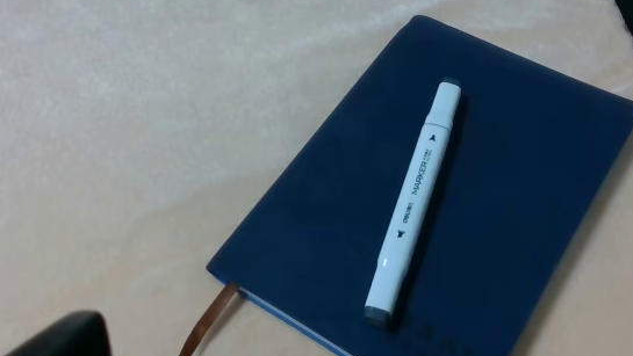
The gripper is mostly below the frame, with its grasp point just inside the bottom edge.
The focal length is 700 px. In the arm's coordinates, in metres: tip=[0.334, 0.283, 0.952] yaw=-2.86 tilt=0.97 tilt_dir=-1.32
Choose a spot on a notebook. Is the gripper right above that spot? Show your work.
Notebook: at (523, 201)
Where the gripper would land: below the picture
Error right in the picture: about 0.083 m
Error up in the picture: about 0.150 m
Picture right, in the arm's axes = (cos(yaw), sin(yaw)) = (cos(-2.86), sin(-2.86)) = (-0.961, -0.278)
Picture up, in the arm's axes = (-sin(yaw), cos(yaw)) = (0.278, -0.961)
Move = error right * picture right + error up * picture up = 0.083 * (-0.961, -0.278) + 0.150 * (0.278, -0.961) = (-0.038, -0.167) m
New position = tip + move = (0.334, 0.283) + (-0.038, -0.167) = (0.296, 0.116) m
Distance to move = sqrt((-0.038)^2 + (-0.167)^2) = 0.171 m
Lined up (within 0.02 m)? 0.171 >= 0.02, so no
